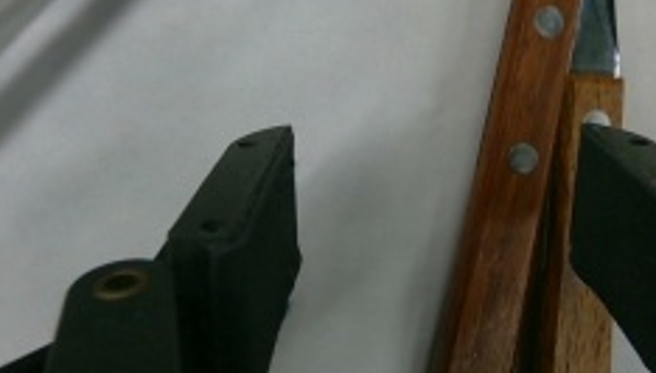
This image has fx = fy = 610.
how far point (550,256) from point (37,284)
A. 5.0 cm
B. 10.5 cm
B.
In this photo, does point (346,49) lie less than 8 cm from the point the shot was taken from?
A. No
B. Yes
A.
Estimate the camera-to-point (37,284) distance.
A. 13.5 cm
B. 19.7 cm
A.
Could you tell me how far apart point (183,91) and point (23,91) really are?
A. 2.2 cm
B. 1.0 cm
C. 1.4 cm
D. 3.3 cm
D.
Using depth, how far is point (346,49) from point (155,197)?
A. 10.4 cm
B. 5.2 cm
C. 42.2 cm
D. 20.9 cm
B.
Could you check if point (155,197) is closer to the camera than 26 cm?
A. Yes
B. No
A.
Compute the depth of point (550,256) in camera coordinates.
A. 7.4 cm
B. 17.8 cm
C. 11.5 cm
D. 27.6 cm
C.
